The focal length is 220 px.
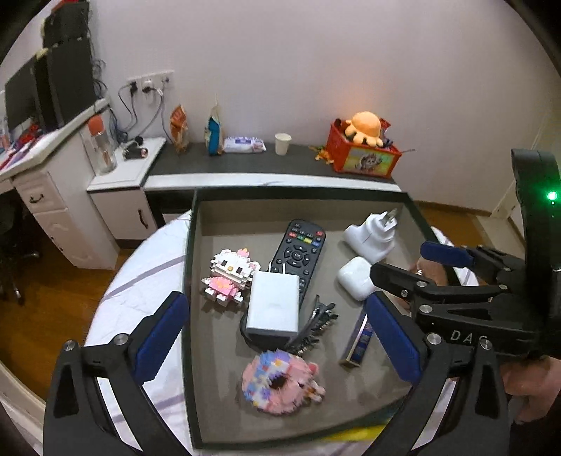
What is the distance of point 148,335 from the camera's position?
2.65 inches

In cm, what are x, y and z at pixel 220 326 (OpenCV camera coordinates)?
(-5.1, 8.9, 18.2)

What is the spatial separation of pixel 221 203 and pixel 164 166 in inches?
31.07

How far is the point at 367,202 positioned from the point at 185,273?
0.771ft

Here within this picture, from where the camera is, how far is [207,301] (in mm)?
196

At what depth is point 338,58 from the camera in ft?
2.388

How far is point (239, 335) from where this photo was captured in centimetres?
18.0

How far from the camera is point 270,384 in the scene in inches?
5.17

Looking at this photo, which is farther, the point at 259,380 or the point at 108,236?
the point at 108,236

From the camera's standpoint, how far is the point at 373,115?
81.7 cm

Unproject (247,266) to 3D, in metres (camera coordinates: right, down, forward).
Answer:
(-0.026, 0.033, 0.196)

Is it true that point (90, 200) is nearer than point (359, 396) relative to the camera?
No

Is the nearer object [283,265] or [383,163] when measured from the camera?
[283,265]

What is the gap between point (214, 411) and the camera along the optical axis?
130 mm

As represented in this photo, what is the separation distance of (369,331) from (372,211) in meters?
0.170

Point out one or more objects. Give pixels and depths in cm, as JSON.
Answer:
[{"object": "dark-rimmed grey tray", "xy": [192, 267], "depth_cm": 18.0}, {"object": "white earbud case", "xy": [356, 282], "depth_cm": 20.8}, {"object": "large white plug adapter", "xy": [372, 235], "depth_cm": 22.5}, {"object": "black remote", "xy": [298, 253], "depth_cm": 22.6}, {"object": "white charger block", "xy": [274, 308], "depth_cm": 16.2}, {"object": "white-and-pink block cat", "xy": [230, 275], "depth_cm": 19.2}]

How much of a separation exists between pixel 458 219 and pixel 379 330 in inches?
92.86

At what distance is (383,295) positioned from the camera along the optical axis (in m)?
0.099
